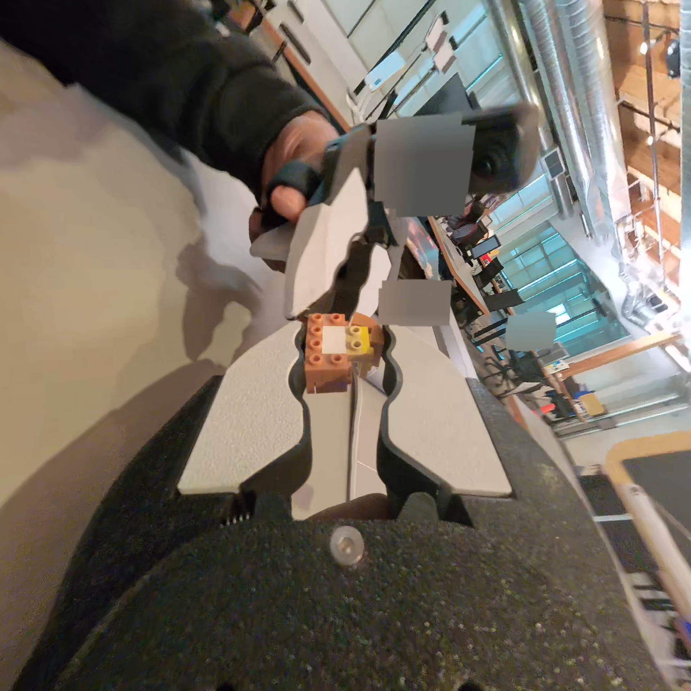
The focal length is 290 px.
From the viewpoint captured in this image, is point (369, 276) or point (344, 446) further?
point (344, 446)

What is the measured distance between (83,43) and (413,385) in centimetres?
31.8

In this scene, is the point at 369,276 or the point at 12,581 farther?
the point at 369,276

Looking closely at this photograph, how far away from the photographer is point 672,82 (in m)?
3.194

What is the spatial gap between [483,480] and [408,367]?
0.137 ft

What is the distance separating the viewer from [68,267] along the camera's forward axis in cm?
15.7

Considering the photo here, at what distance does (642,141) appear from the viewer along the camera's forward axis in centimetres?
419.5

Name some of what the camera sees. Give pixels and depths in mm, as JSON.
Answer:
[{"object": "small brick assembly", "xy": [328, 354], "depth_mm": 113}]

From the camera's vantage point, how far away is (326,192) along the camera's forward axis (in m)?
0.139

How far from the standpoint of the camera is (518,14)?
4.504 metres

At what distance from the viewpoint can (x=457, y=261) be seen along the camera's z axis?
2.775 metres

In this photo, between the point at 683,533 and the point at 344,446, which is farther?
the point at 683,533

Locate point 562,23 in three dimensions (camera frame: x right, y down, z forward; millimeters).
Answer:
(2589, -3848, 3461)

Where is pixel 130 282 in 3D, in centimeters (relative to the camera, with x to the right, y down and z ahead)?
(-13.2, -3.9, 17.8)

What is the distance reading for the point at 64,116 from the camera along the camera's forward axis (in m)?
0.196

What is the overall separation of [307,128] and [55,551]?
259mm

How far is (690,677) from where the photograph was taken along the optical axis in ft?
7.290

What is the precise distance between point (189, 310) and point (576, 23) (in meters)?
5.475
